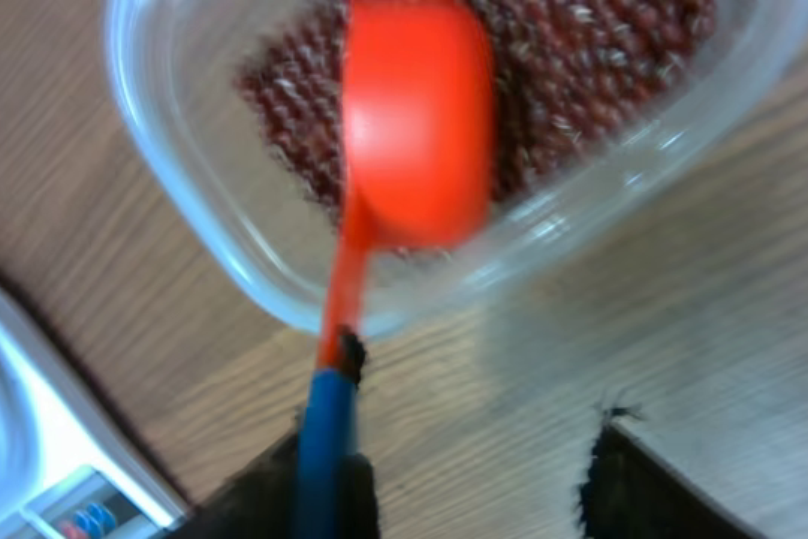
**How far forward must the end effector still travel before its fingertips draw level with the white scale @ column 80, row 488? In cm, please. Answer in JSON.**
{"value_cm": 10.9}

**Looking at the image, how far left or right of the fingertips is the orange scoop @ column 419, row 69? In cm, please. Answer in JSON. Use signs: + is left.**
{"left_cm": 1.3}

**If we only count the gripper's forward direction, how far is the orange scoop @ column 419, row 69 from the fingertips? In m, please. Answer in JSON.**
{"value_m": 0.056}

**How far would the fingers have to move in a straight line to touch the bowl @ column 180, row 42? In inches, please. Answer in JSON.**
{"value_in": 5.1}

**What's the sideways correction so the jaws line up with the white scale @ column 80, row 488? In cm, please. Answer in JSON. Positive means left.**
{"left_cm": 20.7}

